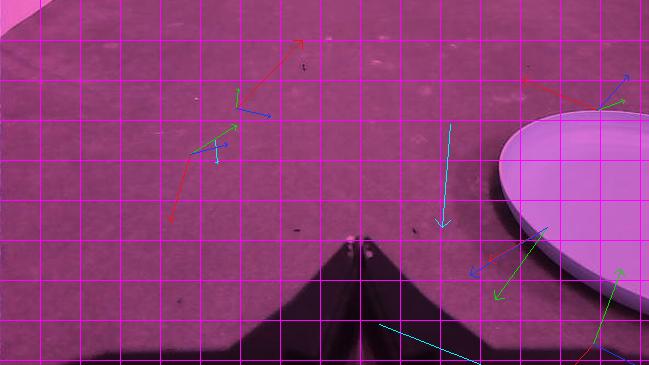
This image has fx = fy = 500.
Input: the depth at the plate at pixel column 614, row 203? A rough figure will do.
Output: 330 mm
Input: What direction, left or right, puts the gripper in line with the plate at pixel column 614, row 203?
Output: right
